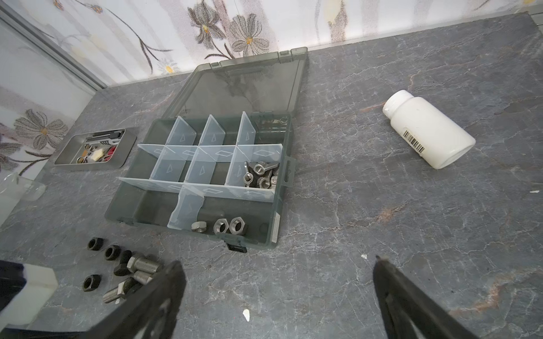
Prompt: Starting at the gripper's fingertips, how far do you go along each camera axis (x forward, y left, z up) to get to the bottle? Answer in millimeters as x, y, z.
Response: (141, -189, 88)

